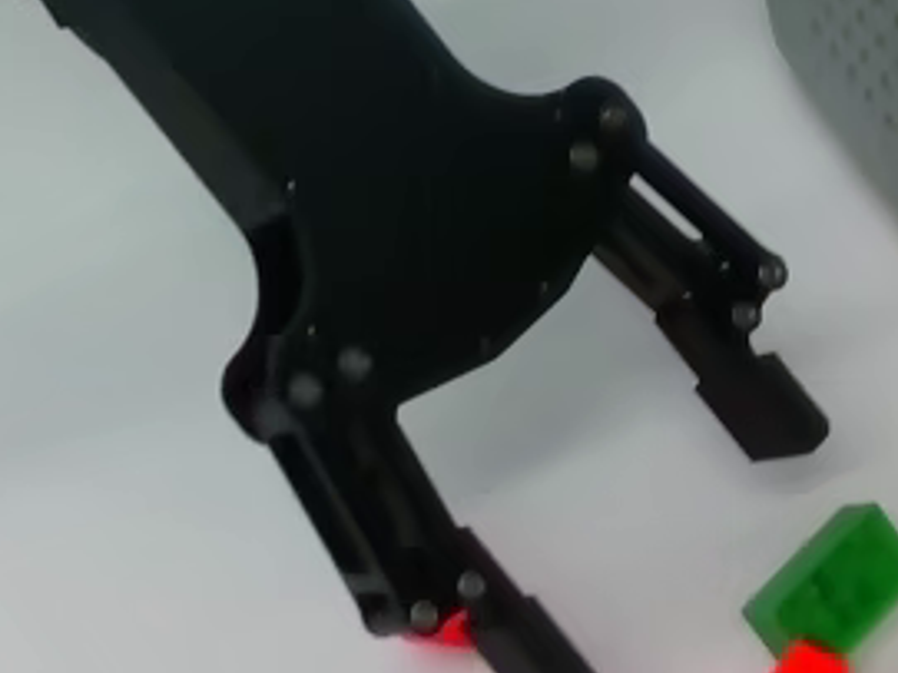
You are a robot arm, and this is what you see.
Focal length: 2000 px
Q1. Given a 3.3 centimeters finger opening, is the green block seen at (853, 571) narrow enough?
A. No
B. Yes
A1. B.

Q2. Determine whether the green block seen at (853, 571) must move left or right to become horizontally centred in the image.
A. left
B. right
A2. A.

